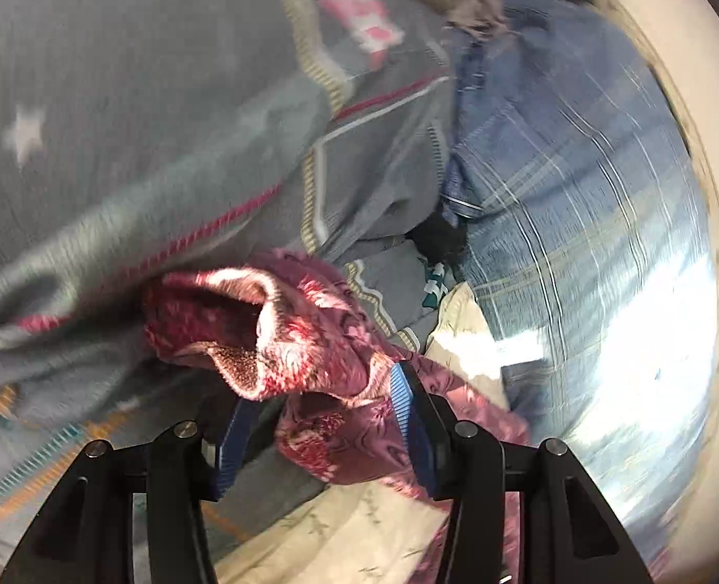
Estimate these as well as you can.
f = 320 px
The spot at pixel <263, 463> and the spot at pixel <504, 92>: which one is nearer to the camera?

the spot at pixel <263, 463>

Distance between the spot at pixel <263, 463> and the spot at pixel <241, 95> please
A rough figure will do. Write numbers in words.

one hundred seventy-nine millimetres

Taking depth into account, what's the distance between the spot at pixel <504, 92> and the spot at pixel <319, 511>? A rough figure will do. Write numbers in words.

four hundred fifty-eight millimetres

The spot at pixel <319, 511> closer than 110 millimetres to the lens? Write 1 for yes and 0 for no.

0

Which one's nearer, the spot at pixel <185, 446> or the spot at pixel <158, 406>?

the spot at pixel <185, 446>

At what distance from the camera does the spot at pixel <468, 131> appear? A rough figure will do. Write numbers in words.

three hundred thirty-six millimetres

